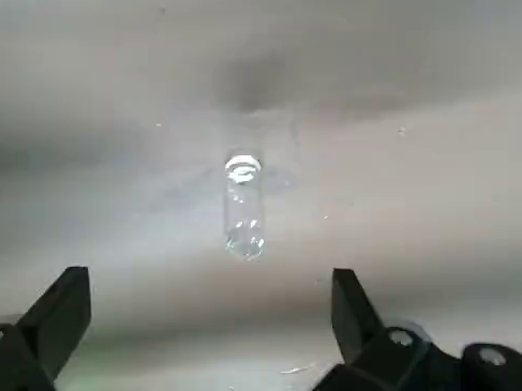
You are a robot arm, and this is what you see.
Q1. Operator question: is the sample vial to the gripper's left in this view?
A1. No.

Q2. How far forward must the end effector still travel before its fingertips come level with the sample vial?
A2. 16.9 cm.

